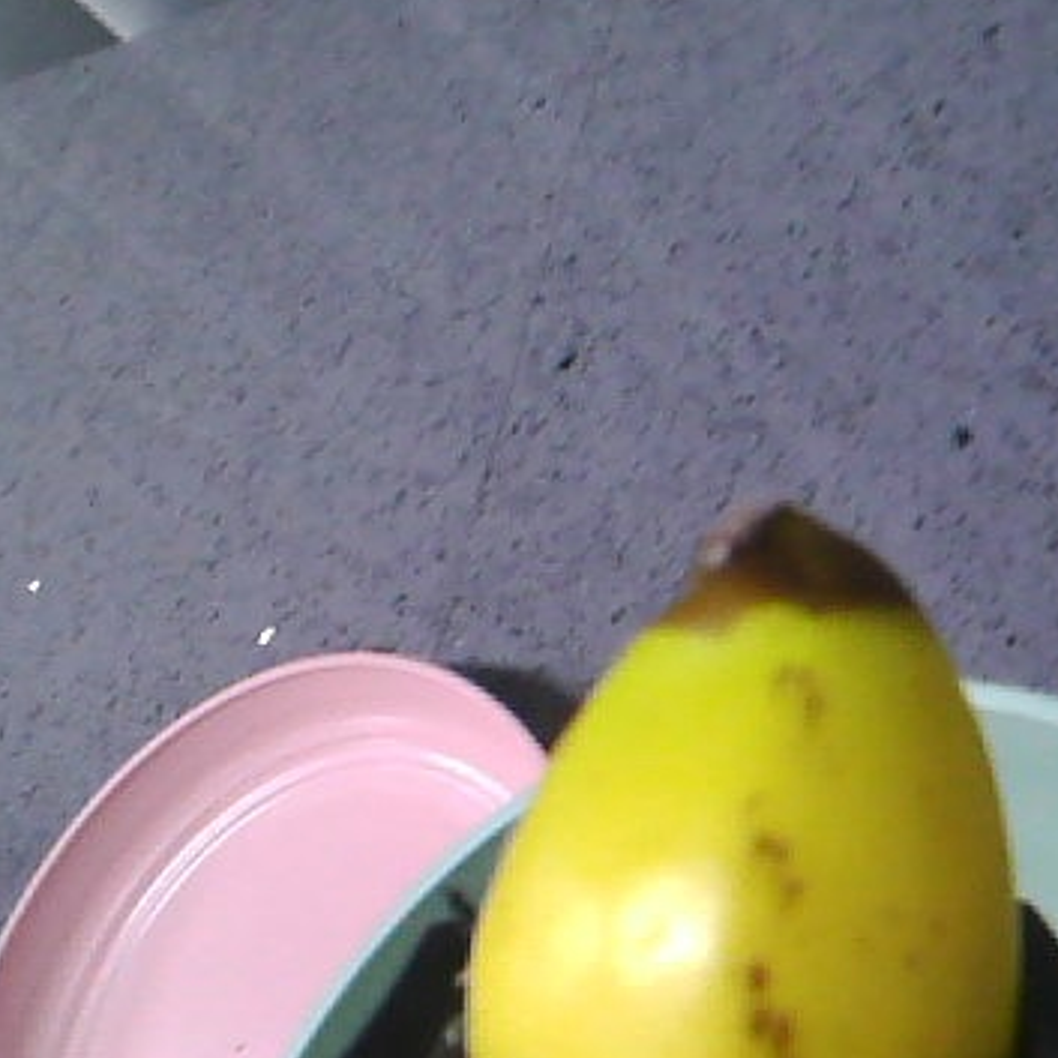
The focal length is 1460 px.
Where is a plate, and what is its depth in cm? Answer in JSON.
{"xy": [190, 921], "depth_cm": 39.0}
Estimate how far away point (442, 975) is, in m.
0.10
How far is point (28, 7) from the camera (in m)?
0.69
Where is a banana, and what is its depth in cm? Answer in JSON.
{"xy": [741, 978], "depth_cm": 8.0}
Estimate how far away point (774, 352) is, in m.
0.38
